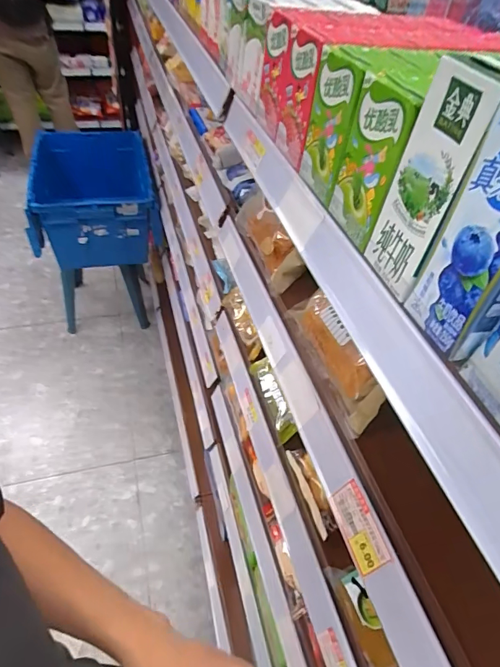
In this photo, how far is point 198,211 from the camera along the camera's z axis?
1.11m

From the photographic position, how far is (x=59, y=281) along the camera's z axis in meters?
2.28

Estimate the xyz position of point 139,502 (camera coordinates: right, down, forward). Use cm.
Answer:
(-39.2, 60.0, 155.6)

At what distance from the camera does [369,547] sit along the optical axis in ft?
1.18

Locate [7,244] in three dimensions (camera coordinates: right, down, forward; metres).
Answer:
(-1.358, -0.496, 2.452)

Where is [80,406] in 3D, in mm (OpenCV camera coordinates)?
(-699, 303, 1811)

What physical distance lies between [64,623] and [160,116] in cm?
133.1

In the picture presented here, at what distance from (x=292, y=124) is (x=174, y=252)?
107.5 cm

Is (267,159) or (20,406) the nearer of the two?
(267,159)

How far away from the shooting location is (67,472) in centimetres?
160.5

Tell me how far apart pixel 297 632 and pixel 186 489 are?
3.251 ft

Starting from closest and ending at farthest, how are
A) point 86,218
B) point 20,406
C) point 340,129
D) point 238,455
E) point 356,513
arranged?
point 340,129 < point 356,513 < point 238,455 < point 86,218 < point 20,406

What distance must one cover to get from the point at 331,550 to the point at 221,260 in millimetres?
558

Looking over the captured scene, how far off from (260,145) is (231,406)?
0.58 metres

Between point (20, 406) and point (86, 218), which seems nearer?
point (86, 218)

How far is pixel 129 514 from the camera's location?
1.53 meters

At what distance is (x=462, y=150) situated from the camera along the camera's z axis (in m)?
0.23

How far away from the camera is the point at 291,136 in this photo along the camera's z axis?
1.342ft

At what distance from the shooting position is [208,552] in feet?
4.48

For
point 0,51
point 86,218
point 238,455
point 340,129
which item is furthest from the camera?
point 0,51

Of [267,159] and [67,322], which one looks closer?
[267,159]

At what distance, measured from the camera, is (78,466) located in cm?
163.0

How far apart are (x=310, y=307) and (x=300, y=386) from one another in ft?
0.28
